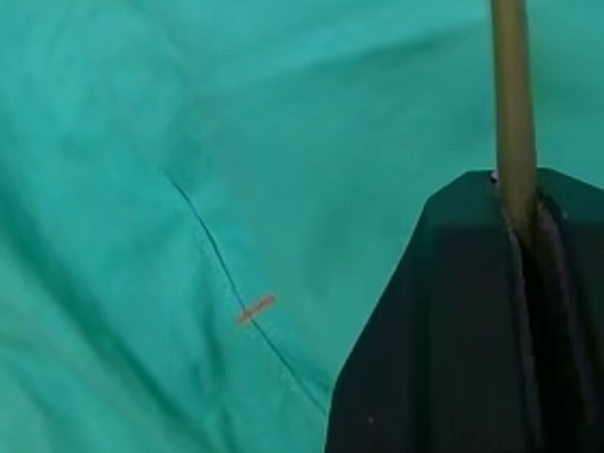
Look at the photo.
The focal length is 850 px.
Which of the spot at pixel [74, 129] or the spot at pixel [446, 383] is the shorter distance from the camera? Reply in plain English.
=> The spot at pixel [446, 383] is nearer.
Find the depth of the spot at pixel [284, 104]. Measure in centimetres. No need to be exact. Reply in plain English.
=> The camera is 15 centimetres from the spot at pixel [284, 104].
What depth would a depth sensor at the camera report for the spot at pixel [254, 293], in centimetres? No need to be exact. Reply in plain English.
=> 17 centimetres or so.
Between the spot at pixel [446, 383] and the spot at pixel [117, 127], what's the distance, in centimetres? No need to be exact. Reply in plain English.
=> Around 12 centimetres, point to point.
